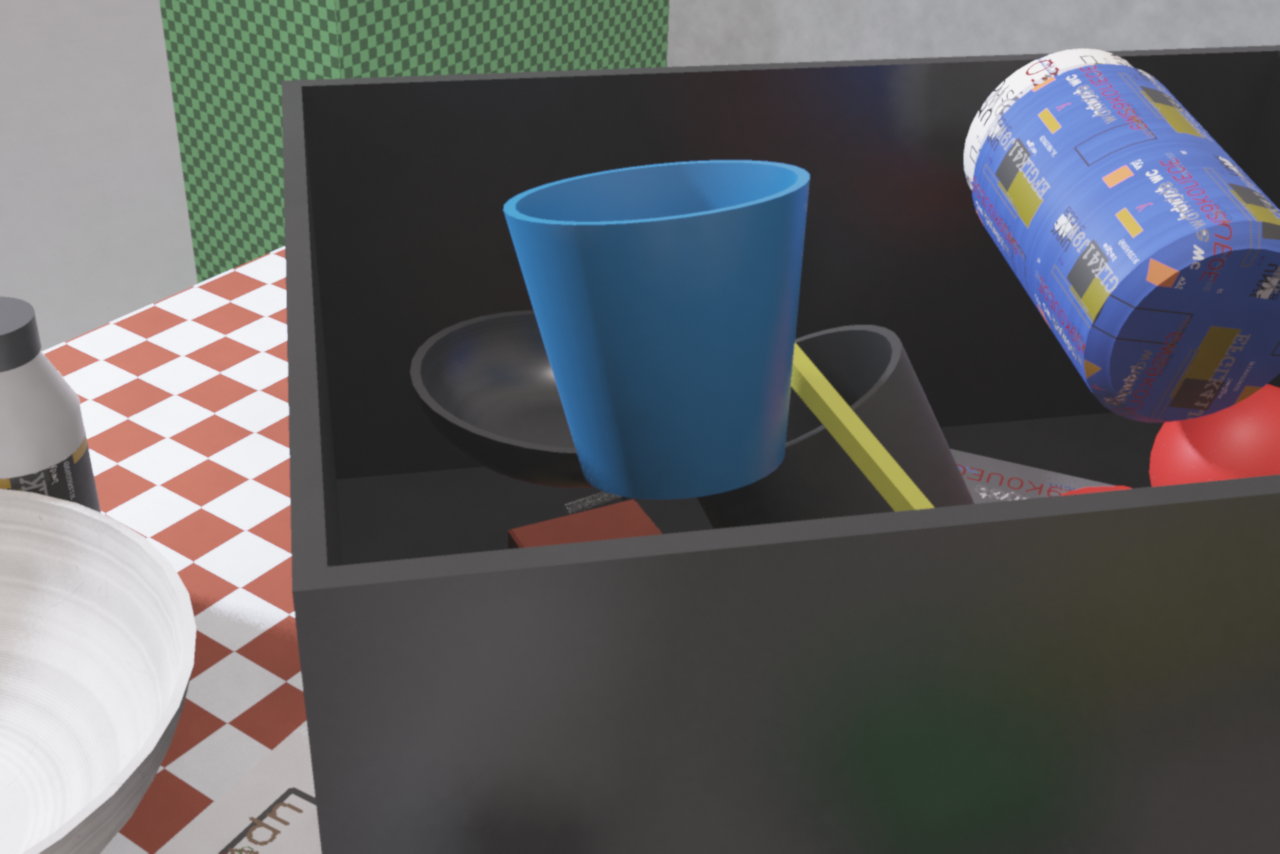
Of the two, pixel (778, 789) and the bolt at (589, 502), which is closest to the camera?

pixel (778, 789)

The jar at (1130, 235) — depth? (in centimeters) Number only.

46.5

Pixel (503, 182) and the cup at (669, 317): which of them is farther from the lens?

pixel (503, 182)

From the camera, how far is pixel (10, 212)? (in centimeters) Number only.

288.2

Depth reading at pixel (1006, 809)? (in centimeters) Number only.

36.0

Which has the larger distance to the camera, pixel (466, 705) or pixel (424, 367)?

pixel (424, 367)

Estimate how far from the lens pixel (1148, 435) is. (in centimeters) Number only.

66.7

